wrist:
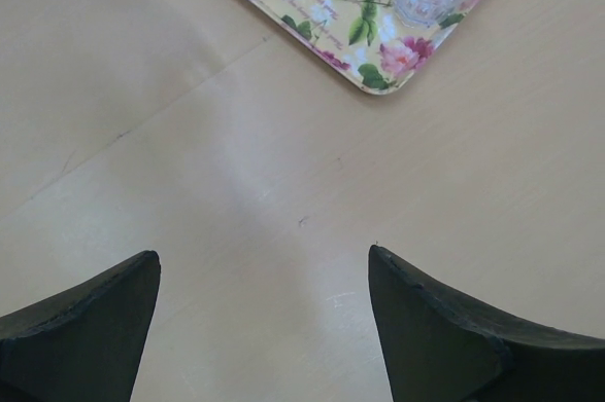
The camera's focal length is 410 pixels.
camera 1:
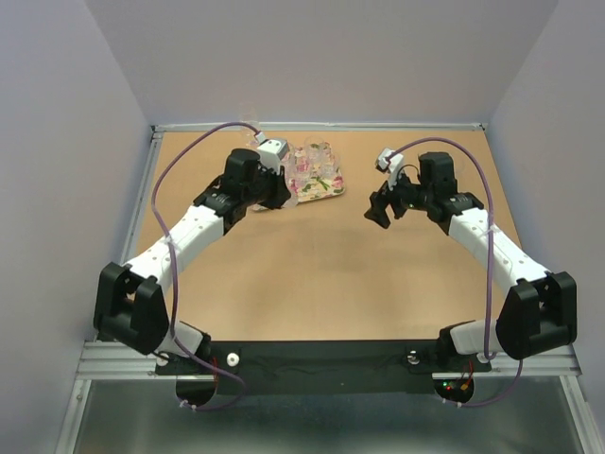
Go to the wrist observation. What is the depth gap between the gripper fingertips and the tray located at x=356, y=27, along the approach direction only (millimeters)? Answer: 241 millimeters
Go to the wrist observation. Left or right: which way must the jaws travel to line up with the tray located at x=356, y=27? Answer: right
